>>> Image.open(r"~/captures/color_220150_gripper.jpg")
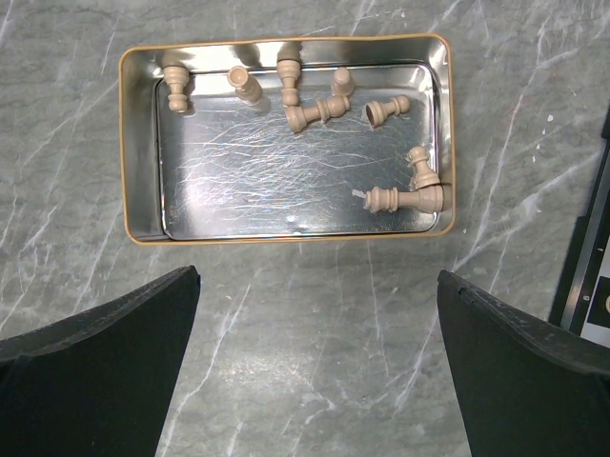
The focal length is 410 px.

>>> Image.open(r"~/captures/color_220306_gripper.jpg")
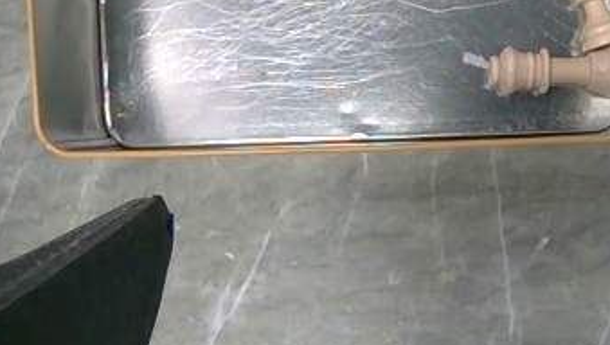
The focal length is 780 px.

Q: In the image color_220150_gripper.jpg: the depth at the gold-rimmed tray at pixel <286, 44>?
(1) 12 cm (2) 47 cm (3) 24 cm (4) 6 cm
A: (3)
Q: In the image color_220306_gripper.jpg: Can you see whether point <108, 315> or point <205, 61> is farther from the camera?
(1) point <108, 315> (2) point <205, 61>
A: (2)
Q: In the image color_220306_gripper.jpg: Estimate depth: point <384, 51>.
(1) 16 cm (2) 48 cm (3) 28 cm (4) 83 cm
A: (3)
